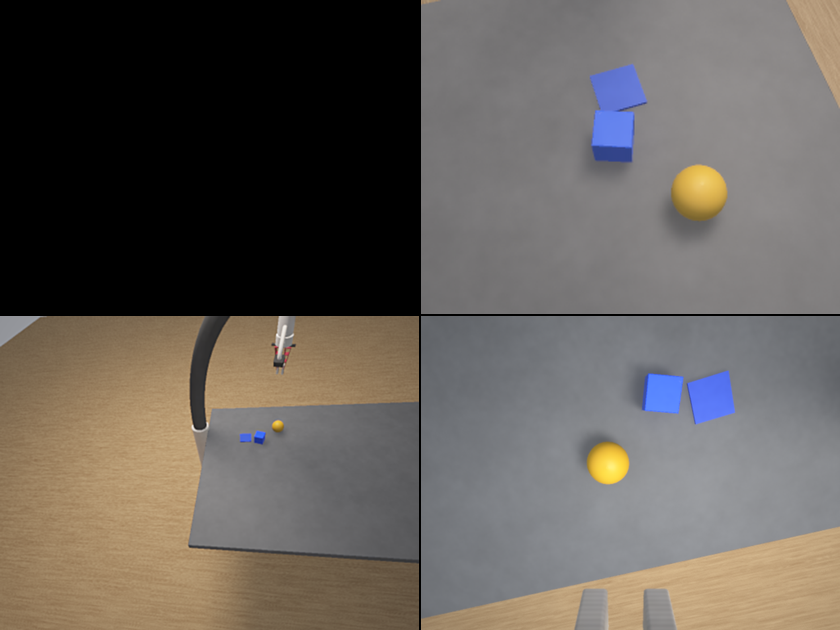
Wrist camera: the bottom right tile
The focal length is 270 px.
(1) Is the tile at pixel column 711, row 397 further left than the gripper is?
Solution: No
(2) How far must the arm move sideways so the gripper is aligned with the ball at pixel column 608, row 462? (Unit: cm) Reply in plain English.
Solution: The side offset from the fingertips to the ball at pixel column 608, row 462 works out to 2.1 cm to the left.
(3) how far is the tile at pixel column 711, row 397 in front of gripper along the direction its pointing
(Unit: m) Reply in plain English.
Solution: The axial distance from the jaws to the tile at pixel column 711, row 397 is 0.310 m.
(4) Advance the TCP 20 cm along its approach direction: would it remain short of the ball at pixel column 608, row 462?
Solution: Yes
